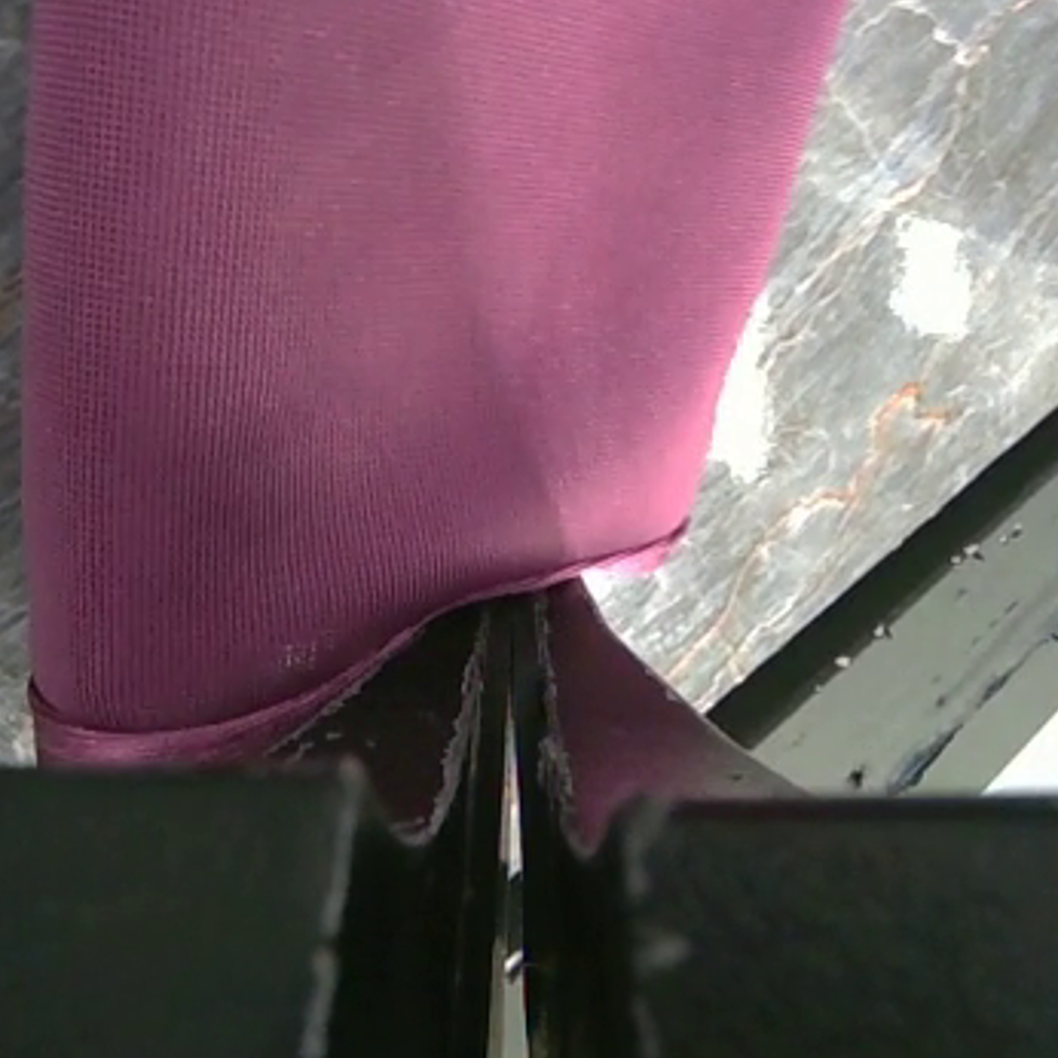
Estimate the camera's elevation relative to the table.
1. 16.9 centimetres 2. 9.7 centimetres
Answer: 2.
